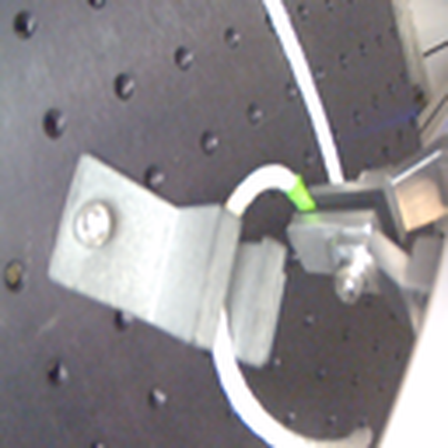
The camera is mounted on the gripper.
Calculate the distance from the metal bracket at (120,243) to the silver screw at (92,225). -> It's about 1.2 cm.
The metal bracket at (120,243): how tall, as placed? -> It stands 2.9 cm high.
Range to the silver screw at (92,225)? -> The silver screw at (92,225) sits about 9.7 cm away.
